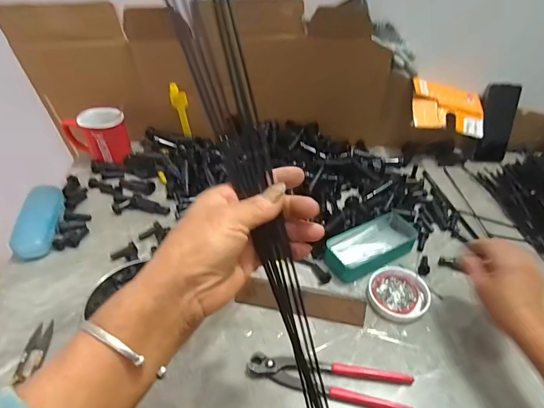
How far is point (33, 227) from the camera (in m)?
0.54
